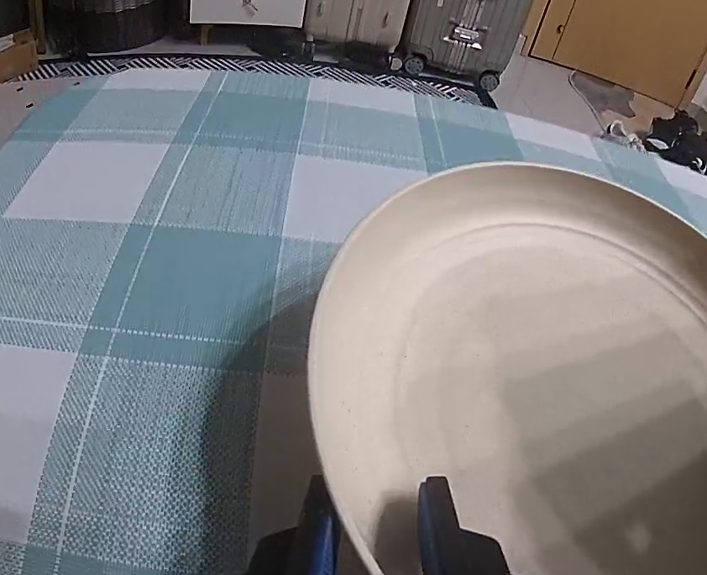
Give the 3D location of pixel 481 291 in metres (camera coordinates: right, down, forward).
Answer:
(0.046, 0.001, 0.181)

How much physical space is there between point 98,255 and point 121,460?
11.0 centimetres

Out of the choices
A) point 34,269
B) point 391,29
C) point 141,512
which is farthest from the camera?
point 391,29

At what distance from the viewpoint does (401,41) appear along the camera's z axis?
175.9 centimetres

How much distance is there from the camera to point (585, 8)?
2.064 m

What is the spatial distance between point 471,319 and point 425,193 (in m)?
0.047

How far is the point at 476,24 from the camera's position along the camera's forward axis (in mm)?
1659

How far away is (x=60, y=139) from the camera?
0.297m

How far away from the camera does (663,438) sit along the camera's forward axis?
156 millimetres

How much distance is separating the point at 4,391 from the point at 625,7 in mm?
2772

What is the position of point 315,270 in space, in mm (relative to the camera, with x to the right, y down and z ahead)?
(-18, -8, 244)

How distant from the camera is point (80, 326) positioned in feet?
0.659

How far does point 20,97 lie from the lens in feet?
4.589

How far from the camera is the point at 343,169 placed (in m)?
0.307

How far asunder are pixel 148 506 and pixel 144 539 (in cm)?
1.2

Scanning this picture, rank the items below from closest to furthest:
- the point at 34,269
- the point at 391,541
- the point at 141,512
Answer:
the point at 391,541 < the point at 141,512 < the point at 34,269

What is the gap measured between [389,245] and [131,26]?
1.889m

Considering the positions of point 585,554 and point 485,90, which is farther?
point 485,90

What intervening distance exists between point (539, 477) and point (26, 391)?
195 mm

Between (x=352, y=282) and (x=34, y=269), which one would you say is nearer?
(x=352, y=282)

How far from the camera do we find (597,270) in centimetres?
20.1

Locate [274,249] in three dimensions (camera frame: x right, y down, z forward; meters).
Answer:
(-0.038, -0.019, 0.250)
